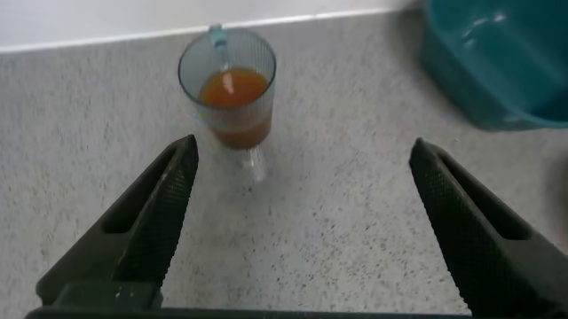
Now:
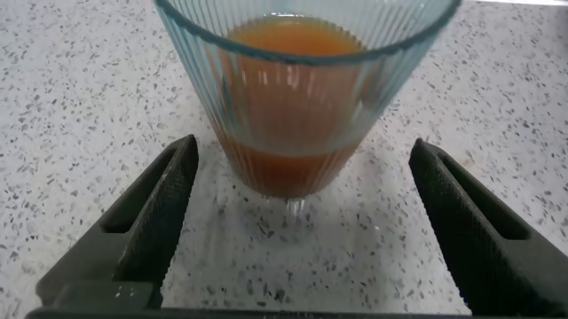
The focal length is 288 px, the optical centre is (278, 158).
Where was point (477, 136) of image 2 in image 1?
[336, 101]
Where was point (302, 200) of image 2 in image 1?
[254, 148]
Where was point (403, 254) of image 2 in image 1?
[301, 163]
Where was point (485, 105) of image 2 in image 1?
[341, 83]
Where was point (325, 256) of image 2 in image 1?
[267, 170]
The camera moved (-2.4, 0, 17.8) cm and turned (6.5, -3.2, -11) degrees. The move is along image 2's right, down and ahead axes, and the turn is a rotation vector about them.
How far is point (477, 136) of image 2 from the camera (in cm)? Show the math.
In image 1: (336, 101)
Lens distortion: small
With the camera's turn undone = (336, 101) rotated by (-6.5, 3.2, 11) degrees = (359, 147)
Parallax in x = 359 - 477 = -118 px
Pixels from centre = 359 - 278 = 81 px
Depth = (focal length · move right - pixels from centre · move ahead) / parallax = (288 · (-2.4) - 81 · 17.8) / (-118) = (-691.2 - 1441.8) / (-118) = -2133 / (-118) = 18.1 cm
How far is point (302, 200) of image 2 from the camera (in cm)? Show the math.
In image 1: (254, 148)
Lens distortion: small
With the camera's turn undone = (254, 148) rotated by (-6.5, 3.2, 11) degrees = (269, 178)
Parallax in x = 269 - 302 = -33 px
Pixels from centre = 269 - 278 = -9 px
Depth = (focal length · move right - pixels from centre · move ahead) / parallax = (288 · (-2.4) - (-9) · 17.8) / (-33) = (-691.2 - (-160.2)) / (-33) = -531 / (-33) = 16.1 cm
